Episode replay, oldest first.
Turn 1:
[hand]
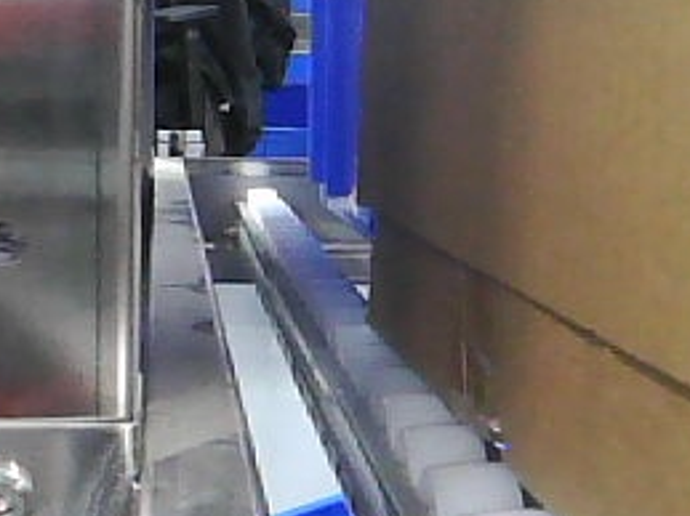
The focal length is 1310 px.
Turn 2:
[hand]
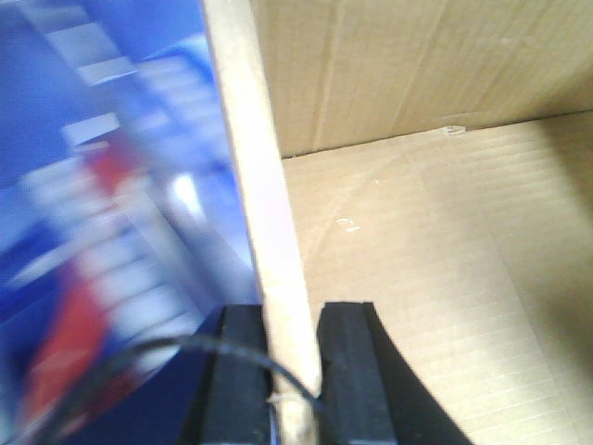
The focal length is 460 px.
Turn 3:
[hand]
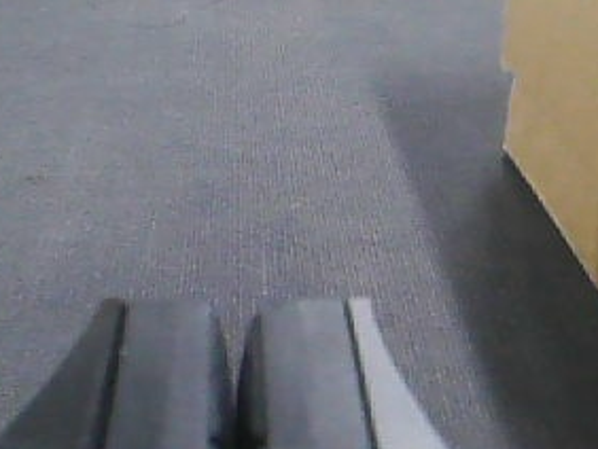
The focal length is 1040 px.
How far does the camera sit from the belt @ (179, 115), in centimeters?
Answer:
59.4
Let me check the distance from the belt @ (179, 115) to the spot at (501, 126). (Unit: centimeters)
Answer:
18.0
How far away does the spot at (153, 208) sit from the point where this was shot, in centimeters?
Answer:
49.5
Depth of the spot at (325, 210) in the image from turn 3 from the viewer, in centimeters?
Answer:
49.4
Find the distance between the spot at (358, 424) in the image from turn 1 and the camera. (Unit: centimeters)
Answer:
43.9
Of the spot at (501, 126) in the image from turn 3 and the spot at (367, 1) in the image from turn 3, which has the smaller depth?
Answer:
spot at (501, 126) in the image from turn 3
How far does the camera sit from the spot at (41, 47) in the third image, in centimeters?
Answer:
70.5
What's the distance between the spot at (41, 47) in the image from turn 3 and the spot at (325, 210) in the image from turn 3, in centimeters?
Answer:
30.7
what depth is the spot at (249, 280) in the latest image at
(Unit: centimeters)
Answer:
43.8
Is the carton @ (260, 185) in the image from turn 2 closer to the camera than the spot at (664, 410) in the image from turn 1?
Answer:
Yes.
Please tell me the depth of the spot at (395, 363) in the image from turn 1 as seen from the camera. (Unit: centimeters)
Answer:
48.2
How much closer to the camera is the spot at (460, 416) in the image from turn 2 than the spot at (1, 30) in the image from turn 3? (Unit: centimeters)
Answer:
46.9
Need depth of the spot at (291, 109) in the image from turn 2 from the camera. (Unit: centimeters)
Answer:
27.8
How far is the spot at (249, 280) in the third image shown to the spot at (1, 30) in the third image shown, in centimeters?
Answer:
39.7
